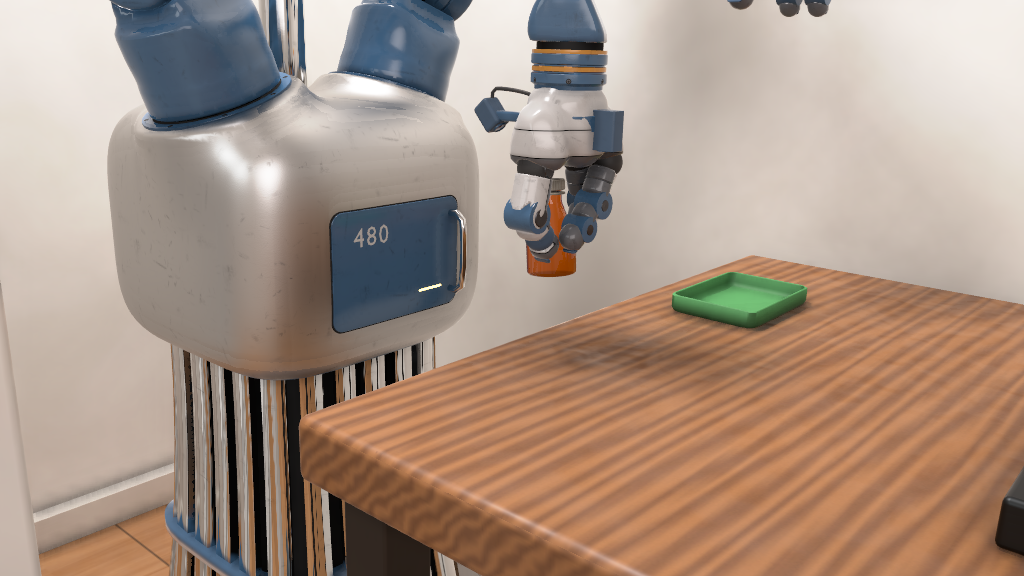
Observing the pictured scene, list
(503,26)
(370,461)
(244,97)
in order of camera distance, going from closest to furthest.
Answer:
(370,461), (244,97), (503,26)

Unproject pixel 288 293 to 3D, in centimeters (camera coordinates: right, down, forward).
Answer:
(-22.2, 0.5, 85.5)

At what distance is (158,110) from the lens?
0.849 meters

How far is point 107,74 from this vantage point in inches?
72.28

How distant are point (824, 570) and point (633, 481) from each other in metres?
0.120

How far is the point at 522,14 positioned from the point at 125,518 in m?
1.506

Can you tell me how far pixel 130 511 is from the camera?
6.667 feet

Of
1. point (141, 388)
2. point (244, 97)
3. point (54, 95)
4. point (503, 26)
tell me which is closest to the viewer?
point (244, 97)

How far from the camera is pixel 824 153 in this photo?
3.508 feet

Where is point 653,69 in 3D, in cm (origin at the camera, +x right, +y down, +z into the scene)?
(19.7, -30.5, 120.2)

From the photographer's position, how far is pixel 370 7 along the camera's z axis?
3.349 feet

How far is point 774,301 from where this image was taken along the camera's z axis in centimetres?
88.1

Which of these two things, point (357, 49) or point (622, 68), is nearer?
point (357, 49)

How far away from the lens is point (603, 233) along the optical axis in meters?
1.310

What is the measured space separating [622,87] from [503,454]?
0.819 meters

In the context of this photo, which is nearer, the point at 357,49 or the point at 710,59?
the point at 357,49

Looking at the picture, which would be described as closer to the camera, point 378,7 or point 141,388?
point 378,7

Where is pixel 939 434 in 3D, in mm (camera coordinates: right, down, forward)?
(291, 100, 587)

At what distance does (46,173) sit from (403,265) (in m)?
1.204

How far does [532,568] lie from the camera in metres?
0.464

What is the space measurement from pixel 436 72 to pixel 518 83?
34.6 cm

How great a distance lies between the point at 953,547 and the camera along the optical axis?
0.451 metres

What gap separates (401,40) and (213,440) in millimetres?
523
